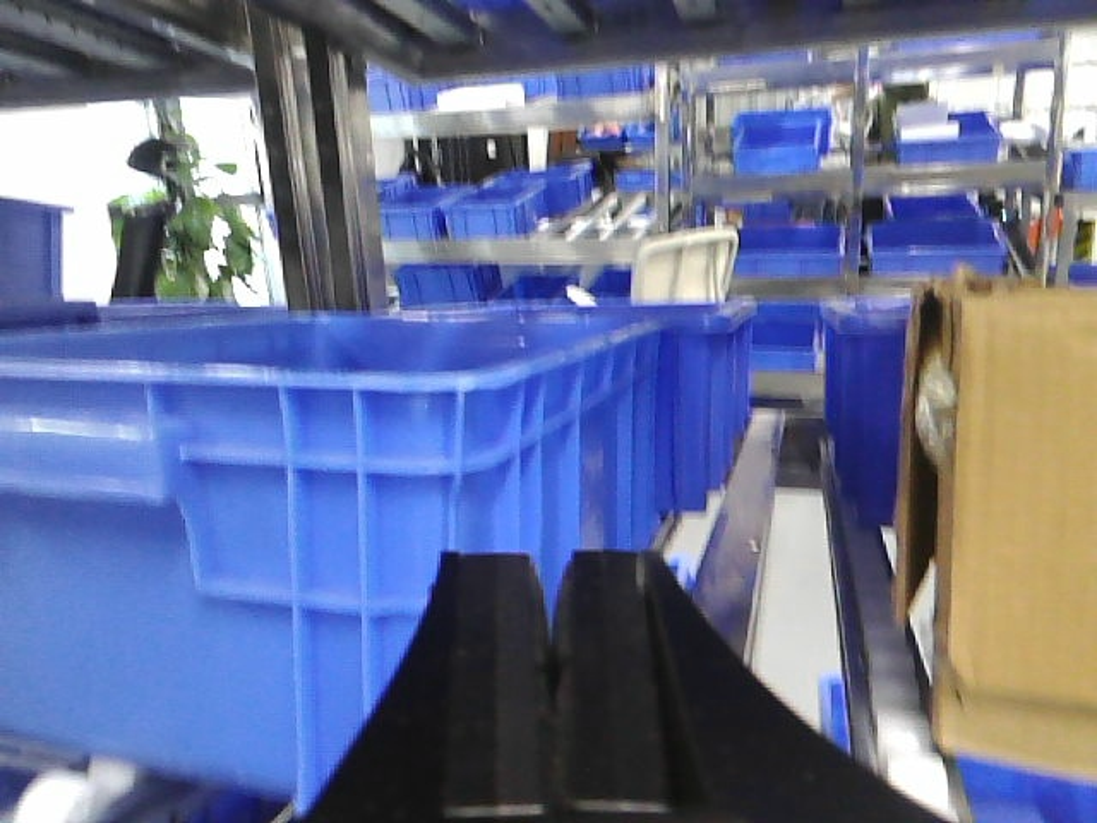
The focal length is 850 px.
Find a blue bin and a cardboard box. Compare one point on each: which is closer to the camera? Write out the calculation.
Blue bin: pixel (863, 326), depth ≈ 61.9 cm
Cardboard box: pixel (1003, 515), depth ≈ 32.1 cm
Comparison: 32.1 < 61.9
Closer to the camera: cardboard box
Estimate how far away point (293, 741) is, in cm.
30.5
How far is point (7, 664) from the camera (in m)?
0.359
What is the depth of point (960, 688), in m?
0.342
